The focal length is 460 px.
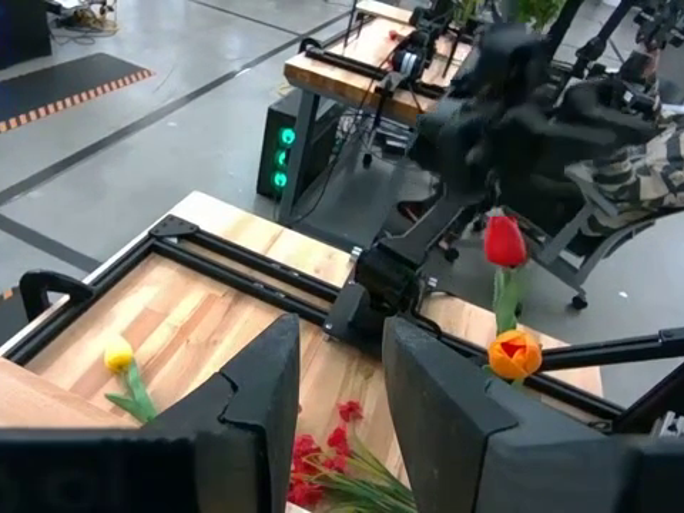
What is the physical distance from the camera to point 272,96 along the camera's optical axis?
3398 millimetres

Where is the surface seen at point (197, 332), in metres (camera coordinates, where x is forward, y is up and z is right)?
(0.627, -0.106, -0.202)

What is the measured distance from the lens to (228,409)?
0.062 m

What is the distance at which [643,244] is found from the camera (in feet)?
9.370

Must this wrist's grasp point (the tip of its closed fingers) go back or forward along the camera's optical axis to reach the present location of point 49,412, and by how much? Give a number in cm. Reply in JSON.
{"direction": "forward", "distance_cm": 24.2}

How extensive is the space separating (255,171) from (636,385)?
2.032 metres

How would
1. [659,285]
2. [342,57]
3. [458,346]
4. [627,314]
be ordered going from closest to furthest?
[458,346], [342,57], [627,314], [659,285]

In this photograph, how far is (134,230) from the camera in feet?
6.553

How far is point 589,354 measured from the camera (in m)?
0.571

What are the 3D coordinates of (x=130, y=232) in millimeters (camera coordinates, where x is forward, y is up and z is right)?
(1976, 104, -943)

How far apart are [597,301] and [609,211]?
769 millimetres

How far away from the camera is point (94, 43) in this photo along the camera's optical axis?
3.444 metres

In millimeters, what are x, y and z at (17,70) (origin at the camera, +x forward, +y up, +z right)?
(2866, 1232, -2147)

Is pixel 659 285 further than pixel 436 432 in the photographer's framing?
Yes

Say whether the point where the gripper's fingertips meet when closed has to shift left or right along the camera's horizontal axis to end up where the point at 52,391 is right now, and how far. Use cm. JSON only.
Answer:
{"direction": "left", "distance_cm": 24.5}

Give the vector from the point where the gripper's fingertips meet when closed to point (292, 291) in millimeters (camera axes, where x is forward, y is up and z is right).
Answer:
(612, -35, -80)

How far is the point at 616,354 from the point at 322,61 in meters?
1.381

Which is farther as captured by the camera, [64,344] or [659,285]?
[659,285]

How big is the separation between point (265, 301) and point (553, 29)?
1.301 metres

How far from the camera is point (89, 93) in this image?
2.853 metres

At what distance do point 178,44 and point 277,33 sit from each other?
45.31 inches

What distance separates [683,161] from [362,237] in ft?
3.764

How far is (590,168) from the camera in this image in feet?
5.475

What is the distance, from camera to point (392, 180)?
2506 mm

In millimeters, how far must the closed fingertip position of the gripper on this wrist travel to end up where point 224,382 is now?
44

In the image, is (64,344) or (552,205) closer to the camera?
(64,344)

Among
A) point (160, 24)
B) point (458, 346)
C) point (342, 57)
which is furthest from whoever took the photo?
point (160, 24)
